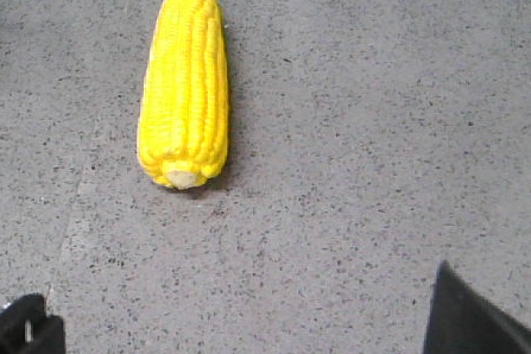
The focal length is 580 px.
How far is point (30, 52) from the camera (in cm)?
42.0
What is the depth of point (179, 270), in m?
0.312
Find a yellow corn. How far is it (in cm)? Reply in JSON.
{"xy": [182, 134], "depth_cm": 31.2}
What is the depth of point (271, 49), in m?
0.419
